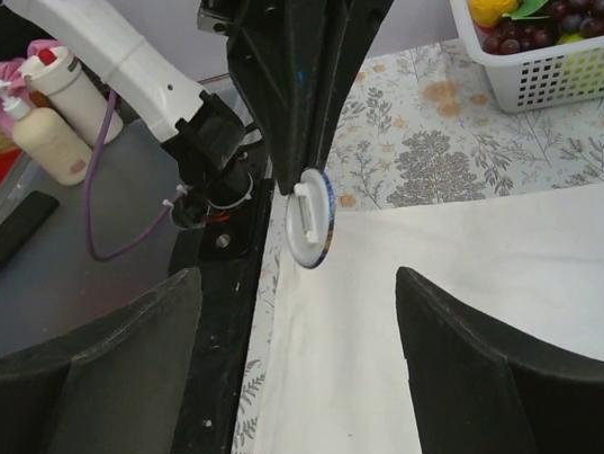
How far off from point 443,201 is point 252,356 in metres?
0.27

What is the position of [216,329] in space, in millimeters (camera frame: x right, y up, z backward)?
(-94, -113, -488)

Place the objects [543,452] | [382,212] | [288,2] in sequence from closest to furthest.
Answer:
[543,452]
[288,2]
[382,212]

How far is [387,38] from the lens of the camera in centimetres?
72.8

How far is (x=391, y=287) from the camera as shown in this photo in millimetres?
442

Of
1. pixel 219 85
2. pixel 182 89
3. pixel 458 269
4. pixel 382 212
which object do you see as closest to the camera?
pixel 458 269

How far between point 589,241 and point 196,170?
1.342ft

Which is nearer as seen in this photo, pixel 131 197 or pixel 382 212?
pixel 382 212

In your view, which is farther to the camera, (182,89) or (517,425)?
(182,89)

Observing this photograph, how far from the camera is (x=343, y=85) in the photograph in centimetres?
18.9

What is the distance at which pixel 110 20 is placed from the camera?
42.9 cm

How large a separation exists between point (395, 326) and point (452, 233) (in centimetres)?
11.6

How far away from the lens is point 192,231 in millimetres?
591

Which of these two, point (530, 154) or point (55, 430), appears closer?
point (55, 430)

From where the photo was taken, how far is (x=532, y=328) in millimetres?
378

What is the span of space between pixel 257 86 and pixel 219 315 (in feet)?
1.10

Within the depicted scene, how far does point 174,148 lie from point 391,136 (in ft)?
0.90

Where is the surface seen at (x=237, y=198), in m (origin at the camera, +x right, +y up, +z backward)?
(-0.083, 0.037, -0.572)

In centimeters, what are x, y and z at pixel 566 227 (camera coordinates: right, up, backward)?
(25.4, 0.0, -42.1)

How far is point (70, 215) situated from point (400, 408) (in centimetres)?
59.2

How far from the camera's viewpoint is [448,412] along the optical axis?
9.5 centimetres

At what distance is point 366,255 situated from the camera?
475 mm

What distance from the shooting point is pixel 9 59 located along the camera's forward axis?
2.538 feet
